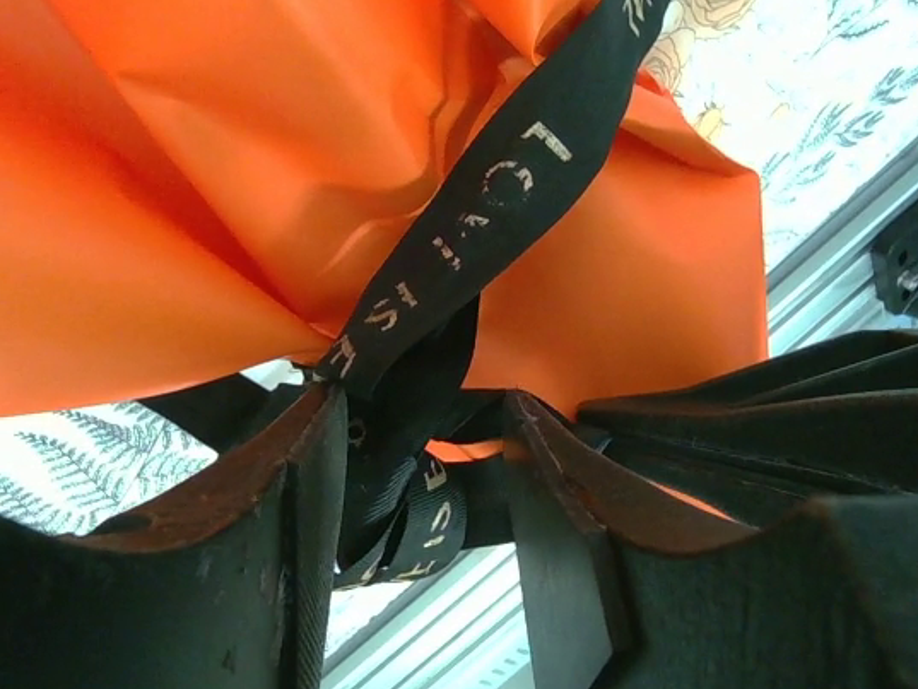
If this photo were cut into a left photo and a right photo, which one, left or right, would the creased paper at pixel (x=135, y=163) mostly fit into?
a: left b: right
a

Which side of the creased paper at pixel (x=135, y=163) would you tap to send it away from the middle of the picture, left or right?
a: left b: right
b

